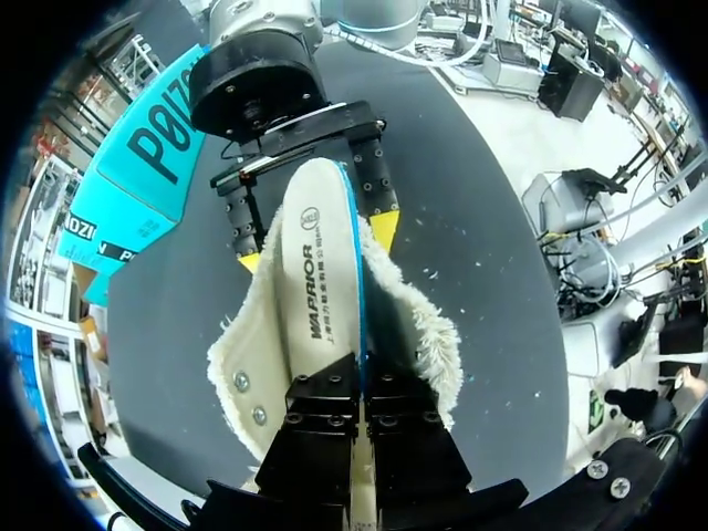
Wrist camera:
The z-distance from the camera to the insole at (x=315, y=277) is 12.1 cm.
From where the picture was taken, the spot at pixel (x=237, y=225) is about 15.2 cm away.
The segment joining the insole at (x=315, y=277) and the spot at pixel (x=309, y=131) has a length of 9.2 cm.
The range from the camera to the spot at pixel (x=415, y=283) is 17.1 cm.
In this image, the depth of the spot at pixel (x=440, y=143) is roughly 20.3 cm.
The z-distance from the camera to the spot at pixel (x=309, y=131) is 12.5 cm.
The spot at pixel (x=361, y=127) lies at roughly 12.4 cm from the camera.
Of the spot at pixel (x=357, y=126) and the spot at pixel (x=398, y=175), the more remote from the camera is the spot at pixel (x=398, y=175).
